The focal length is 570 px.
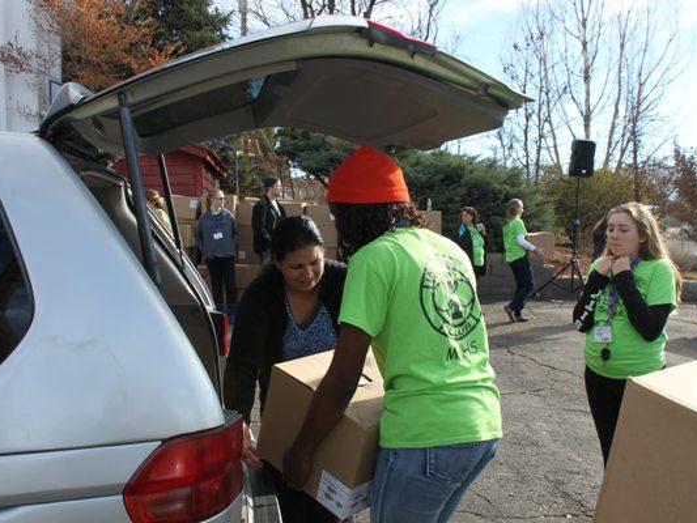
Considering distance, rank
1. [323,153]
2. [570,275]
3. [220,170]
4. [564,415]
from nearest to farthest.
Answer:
[564,415]
[570,275]
[323,153]
[220,170]

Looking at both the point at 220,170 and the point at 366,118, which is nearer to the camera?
the point at 366,118

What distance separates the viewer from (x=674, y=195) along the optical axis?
16.6 metres

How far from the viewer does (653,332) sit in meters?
2.57

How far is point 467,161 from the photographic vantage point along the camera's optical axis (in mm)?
13342

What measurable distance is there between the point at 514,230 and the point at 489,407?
7.05 metres

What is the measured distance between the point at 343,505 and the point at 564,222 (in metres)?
17.3

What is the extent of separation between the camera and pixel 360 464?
5.48 ft

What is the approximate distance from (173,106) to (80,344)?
1040 mm

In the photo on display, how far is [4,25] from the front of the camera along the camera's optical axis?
1173cm

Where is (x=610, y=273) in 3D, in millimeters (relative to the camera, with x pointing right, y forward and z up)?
(1288, 2808, -61)

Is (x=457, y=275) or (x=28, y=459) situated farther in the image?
(x=457, y=275)

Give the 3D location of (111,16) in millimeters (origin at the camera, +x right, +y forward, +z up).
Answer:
(-4364, 10546, 4522)

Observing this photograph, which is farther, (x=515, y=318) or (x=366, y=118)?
(x=515, y=318)

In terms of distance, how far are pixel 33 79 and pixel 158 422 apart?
12.9 metres

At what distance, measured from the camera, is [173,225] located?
2.77m

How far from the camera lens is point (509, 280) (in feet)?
37.3

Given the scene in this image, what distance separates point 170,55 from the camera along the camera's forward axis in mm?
12021

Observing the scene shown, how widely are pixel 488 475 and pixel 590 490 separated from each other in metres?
0.61

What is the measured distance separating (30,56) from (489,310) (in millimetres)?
10032

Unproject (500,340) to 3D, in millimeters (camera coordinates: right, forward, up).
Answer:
(1972, 7415, -1028)

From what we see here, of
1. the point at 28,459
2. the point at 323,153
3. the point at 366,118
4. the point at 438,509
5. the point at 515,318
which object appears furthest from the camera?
the point at 323,153

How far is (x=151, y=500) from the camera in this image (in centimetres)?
125
